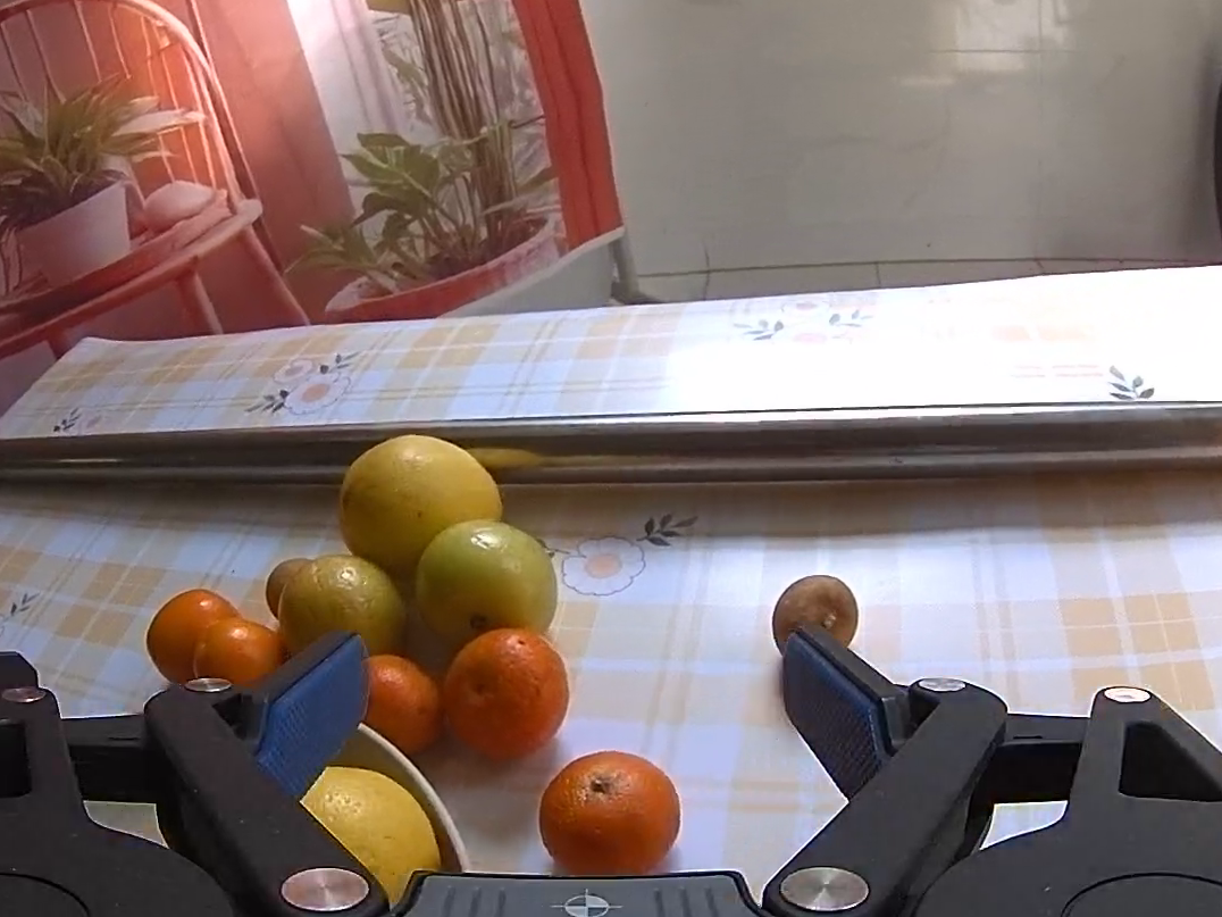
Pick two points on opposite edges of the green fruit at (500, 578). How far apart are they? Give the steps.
Physical size ≈ 4.7 cm
Endpoints: (414, 595), (554, 568)
Size in pixels = √((554 − 414)² + (595 − 568)²) = 143 px
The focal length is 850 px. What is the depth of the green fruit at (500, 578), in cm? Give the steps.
Depth = focal length × physical size ÷ size in pixels = 850 × 4.7 ÷ 143 = 27.9 cm
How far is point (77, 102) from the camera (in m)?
0.771
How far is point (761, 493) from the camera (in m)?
0.324
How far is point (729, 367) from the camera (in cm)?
39.9
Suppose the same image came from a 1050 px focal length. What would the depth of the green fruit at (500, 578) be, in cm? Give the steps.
Depth = focal length × physical size ÷ size in pixels = 1050 × 4.7 ÷ 143 = 34.5 cm
